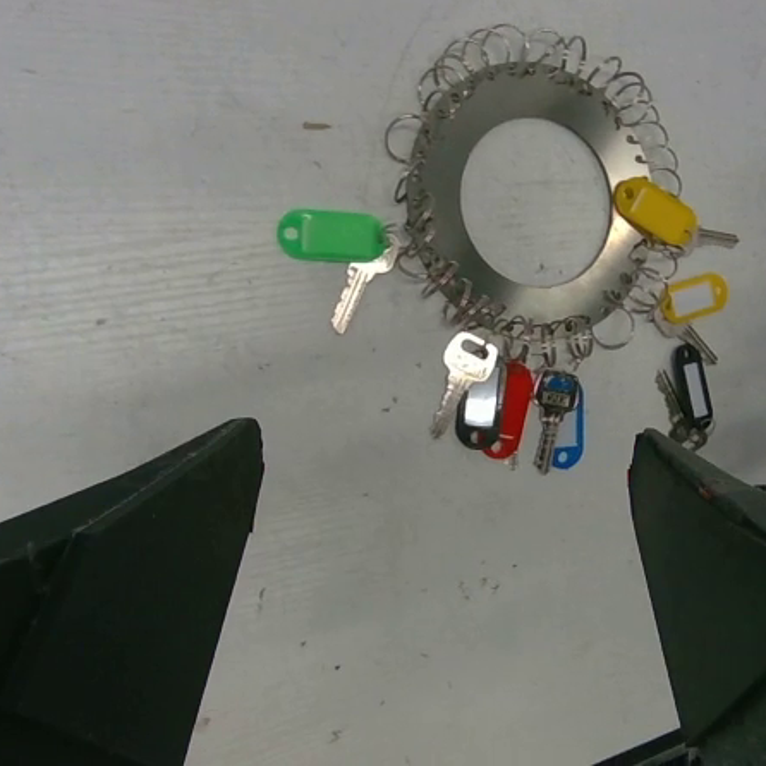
<question>Was the camera aimed too far left to have the red key seen at 521,380 centred?</question>
<answer>yes</answer>
<question>Suppose the red key seen at 521,380 stays put and the yellow key seen at 650,208 gets nudged away from it. Seen from the camera, does the yellow key seen at 650,208 slide right or left?</question>
<answer>right</answer>
